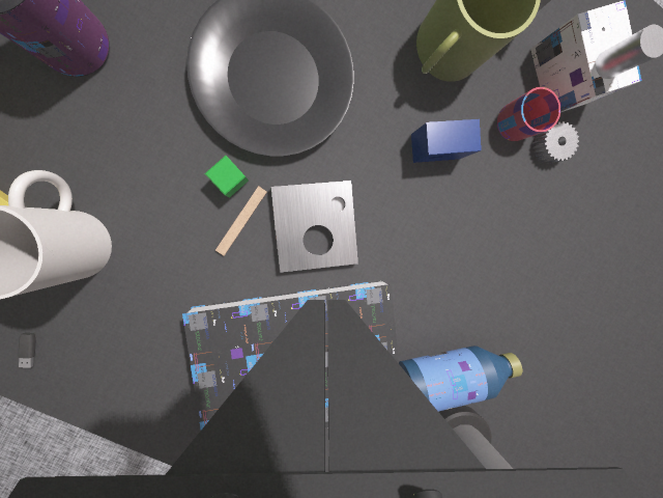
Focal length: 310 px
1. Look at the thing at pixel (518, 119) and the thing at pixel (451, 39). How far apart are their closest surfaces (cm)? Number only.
6
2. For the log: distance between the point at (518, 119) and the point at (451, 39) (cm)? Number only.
14
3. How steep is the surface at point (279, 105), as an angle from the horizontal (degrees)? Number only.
0
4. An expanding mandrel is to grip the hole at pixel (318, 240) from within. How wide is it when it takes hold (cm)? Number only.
4
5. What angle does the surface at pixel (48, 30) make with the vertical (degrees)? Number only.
0
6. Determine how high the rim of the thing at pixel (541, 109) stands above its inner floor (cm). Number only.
4
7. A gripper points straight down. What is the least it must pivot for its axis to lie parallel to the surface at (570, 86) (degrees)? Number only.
0
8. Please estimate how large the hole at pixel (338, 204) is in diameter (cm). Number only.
2
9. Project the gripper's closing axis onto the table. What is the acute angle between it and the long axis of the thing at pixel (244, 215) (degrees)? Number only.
56
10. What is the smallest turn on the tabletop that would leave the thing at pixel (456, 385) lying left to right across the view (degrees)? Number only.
8
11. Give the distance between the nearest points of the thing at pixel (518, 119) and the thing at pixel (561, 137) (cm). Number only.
1
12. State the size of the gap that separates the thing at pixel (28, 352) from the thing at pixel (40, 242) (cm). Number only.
7
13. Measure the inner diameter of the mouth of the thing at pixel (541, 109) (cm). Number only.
5
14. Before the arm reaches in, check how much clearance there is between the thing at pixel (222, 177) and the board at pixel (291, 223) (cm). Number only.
3
